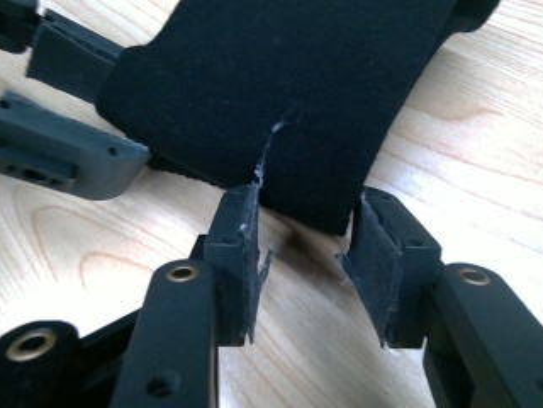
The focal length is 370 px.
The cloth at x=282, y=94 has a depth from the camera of four inches.
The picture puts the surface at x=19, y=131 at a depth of four inches.
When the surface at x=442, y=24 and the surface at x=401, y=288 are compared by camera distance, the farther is the surface at x=442, y=24.
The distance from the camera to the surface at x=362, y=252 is three inches.
